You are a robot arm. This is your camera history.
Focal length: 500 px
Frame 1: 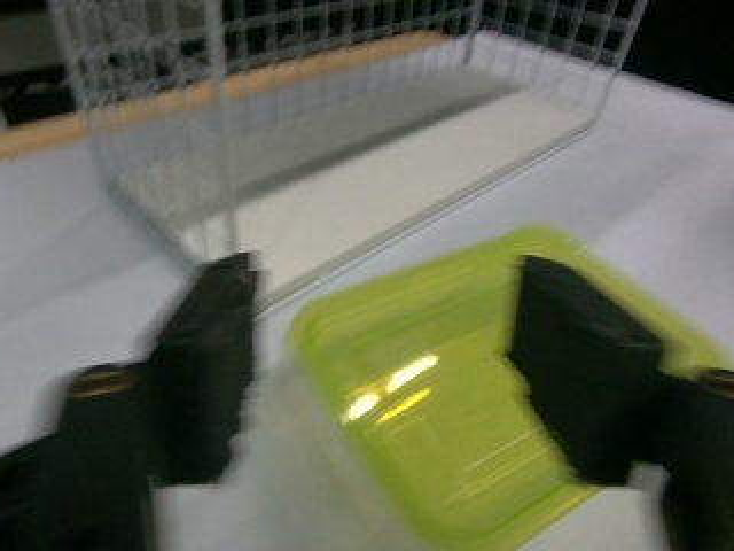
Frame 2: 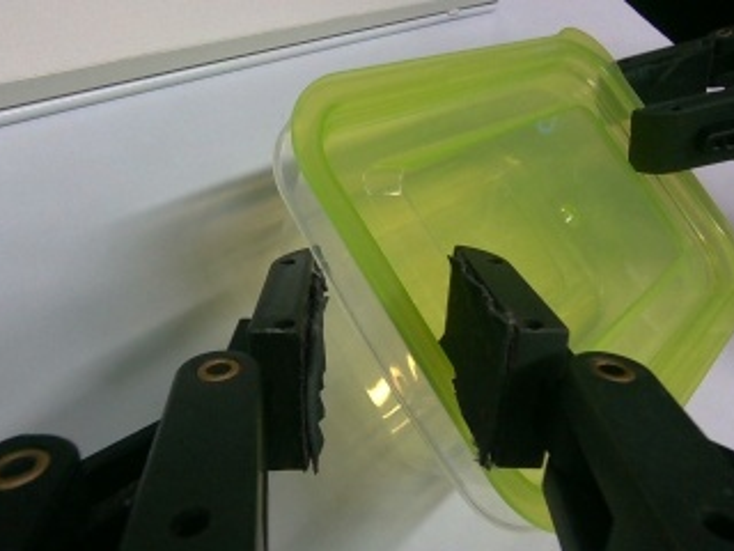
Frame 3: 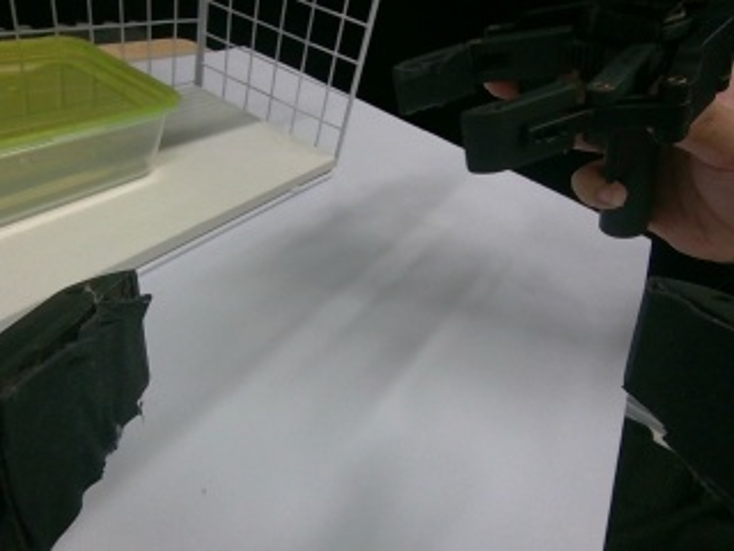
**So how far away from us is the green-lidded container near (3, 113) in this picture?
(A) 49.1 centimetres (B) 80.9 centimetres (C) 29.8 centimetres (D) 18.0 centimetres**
(C)

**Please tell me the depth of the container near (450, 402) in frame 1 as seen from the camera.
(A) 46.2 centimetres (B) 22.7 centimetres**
(B)

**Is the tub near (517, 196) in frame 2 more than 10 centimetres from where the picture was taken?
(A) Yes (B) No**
(A)

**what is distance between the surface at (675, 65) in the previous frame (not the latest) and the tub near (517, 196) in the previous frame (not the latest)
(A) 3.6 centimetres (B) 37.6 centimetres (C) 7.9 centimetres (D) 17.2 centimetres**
(C)

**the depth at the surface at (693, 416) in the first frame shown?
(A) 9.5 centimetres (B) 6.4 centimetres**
(B)

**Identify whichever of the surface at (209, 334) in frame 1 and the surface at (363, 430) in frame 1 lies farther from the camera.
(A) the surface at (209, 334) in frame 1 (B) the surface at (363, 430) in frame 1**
(B)

